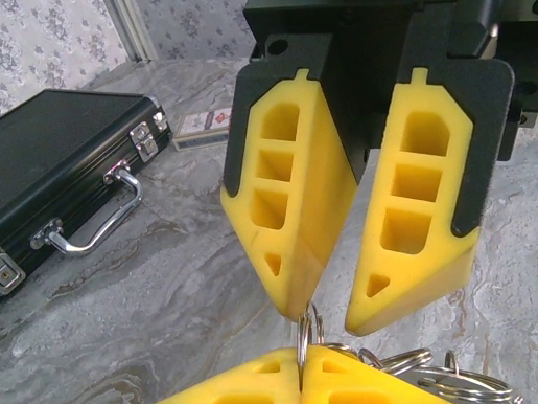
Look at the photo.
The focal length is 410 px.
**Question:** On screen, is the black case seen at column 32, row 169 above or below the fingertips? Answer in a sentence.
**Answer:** The black case seen at column 32, row 169 appears above the fingertips in the photo.

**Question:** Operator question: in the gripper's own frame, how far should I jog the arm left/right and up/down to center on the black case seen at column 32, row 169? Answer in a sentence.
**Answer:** The gripper should go 0.256m left and 0.056m down.

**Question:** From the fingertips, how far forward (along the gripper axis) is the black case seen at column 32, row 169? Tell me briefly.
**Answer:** 0.303m forward.

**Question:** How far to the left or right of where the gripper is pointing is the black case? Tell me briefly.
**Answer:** From here, 0.256m left.

